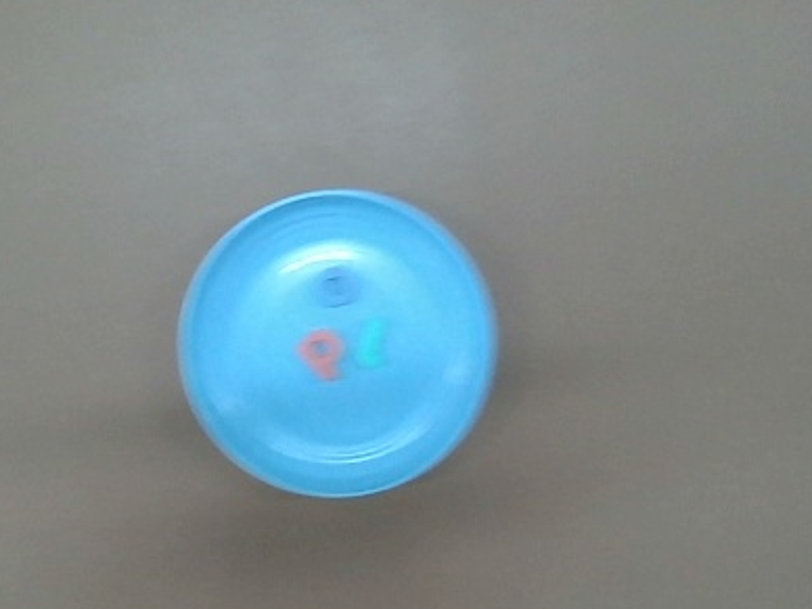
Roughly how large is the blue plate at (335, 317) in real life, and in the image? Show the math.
True size ≈ 20.1 cm
Edges: (178, 344), (494, 344)
Size in pixels = 494 - 178 = 316 px
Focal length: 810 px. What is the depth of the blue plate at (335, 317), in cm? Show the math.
Distance from the camera = focal length * true size / size in pixels = 810 * 20.1 / 316 = 51.5 cm
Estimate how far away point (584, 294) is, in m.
0.533
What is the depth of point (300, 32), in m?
0.494
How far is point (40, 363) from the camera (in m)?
0.541
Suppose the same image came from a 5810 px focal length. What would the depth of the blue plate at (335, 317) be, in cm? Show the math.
Distance from the camera = focal length * true size / size in pixels = 5810 * 20.1 / 316 = 369.6 cm
